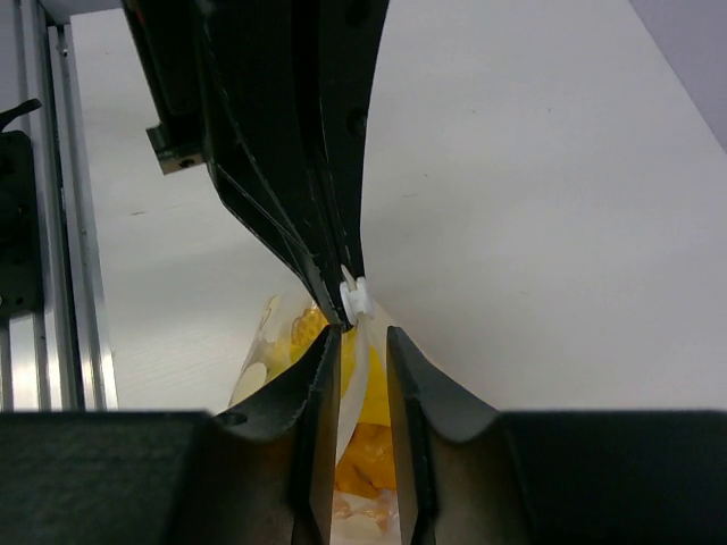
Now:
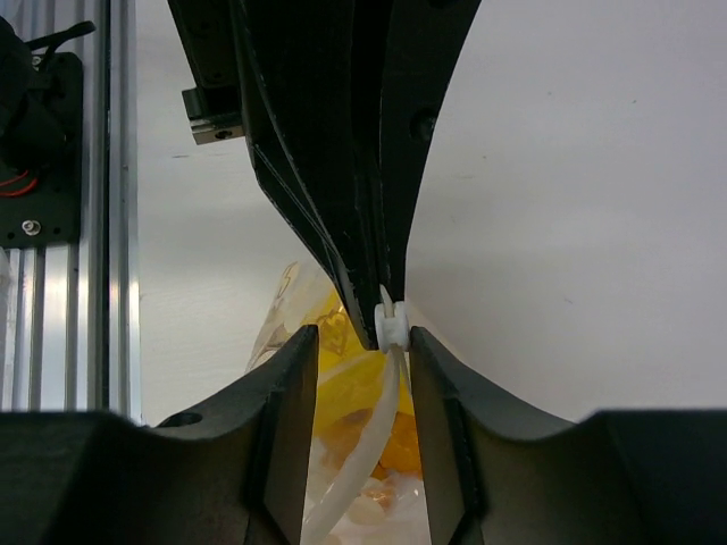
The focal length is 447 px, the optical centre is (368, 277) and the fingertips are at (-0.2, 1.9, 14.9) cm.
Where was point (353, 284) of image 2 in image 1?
[319, 268]
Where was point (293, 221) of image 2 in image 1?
[258, 232]
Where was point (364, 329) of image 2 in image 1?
[333, 310]
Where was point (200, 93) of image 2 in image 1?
[164, 128]
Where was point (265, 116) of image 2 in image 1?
[226, 131]
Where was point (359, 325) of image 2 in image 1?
[328, 308]
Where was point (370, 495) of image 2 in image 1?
[366, 514]
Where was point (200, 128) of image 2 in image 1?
[165, 159]
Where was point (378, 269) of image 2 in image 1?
[338, 252]
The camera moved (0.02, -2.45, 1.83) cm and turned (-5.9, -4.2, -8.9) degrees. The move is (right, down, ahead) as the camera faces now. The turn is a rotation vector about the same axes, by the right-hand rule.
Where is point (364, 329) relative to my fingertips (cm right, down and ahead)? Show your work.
Match in image 1: (333, 310)
Lens distortion: small
Without the rotation = (333, 310) rotated by (5.9, 4.2, 8.9) degrees = (365, 261)
Shift in y = 261 - 329 = -68 px
Pixels from centre = 261 - 277 = -16 px
Depth = (focal length * move down - pixels from centre * move ahead) / shift = (447 * (-2.45) - (-16) * 1.83) / (-68) = (-1095.15 - (-29.28)) / (-68) = -1065.87 / (-68) = 15.7 cm
Right of the camera = (x - centre x) * depth / focal length = (364 - 368) * 15.7 / 447 = -0.1 cm
Down from the camera = (y - centre y) * depth / focal length = (329 - 277) * 15.7 / 447 = 1.8 cm
From the fingertips = (right, down, depth) - fingertips = (-0.1, 1.8, 15.7) - (-0.2, 1.9, 14.9) = (0.1, -0.1, 0.8) cm
Between the fingers? maybe
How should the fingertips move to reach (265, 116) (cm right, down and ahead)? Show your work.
Match in image 1: (226, 131)
Lens distortion: small
Without the rotation = (226, 131) rotated by (5.9, 4.2, 8.9) degrees = (284, 63)
Shift in y = 63 - 116 = -53 px
Pixels from centre = 63 - 277 = -214 px
Depth = (focal length * move down - pixels from centre * move ahead) / shift = (447 * (-2.45) - (-214) * 1.83) / (-53) = (-1095.15 - (-391.62)) / (-53) = -703.53 / (-53) = 13.3 cm
Right of the camera = (x - centre x) * depth / focal length = (265 - 368) * 13.3 / 447 = -3.1 cm
Down from the camera = (y - centre y) * depth / focal length = (116 - 277) * 13.3 / 447 = -4.8 cm
From the fingertips = (right, down, depth) - fingertips = (-3.1, -4.8, 13.3) - (-0.2, 1.9, 14.9) = (-2.9, -6.7, -1.6) cm
Between the fingers? no
